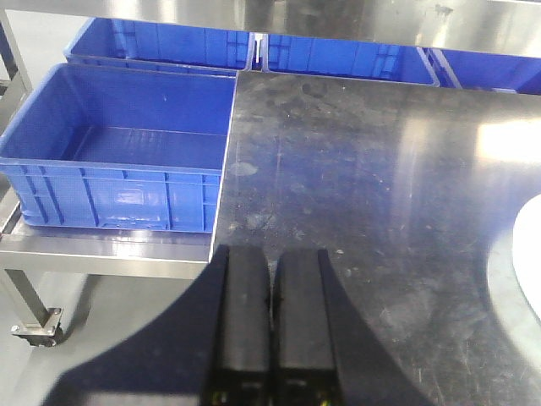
How far away does the spot at pixel <301, 189> sit from the point where this was shot in centimetres? No need to be exact.
Answer: Roughly 36 centimetres.
How far is it from the spot at pixel <301, 189> over to the spot at pixel <424, 246> in centimetres? No need to be exact.
Answer: Roughly 11 centimetres.
Estimate depth: the spot at pixel <424, 246>. Answer in centimetres. No need to be exact.
Answer: Roughly 32 centimetres.
Tell me which of the spot at pixel <429, 287> and the spot at pixel <193, 370> sits nearer to the lens.
Answer: The spot at pixel <193, 370>.
Along the viewing direction, how far away is the spot at pixel <177, 337> in centimetres? No need to be exact.
Answer: Roughly 8 centimetres.
Checking: how far is the spot at pixel <134, 100> from my camera right now in centimetres? No need to be exact.
Answer: Roughly 96 centimetres.
